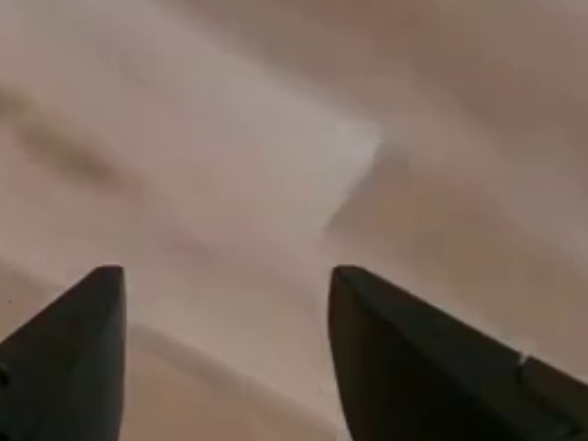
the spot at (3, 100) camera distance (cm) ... 19.4
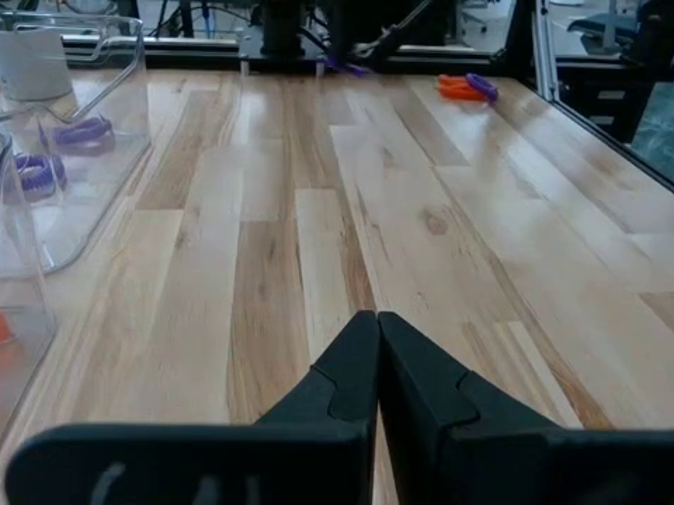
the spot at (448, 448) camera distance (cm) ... 5.9
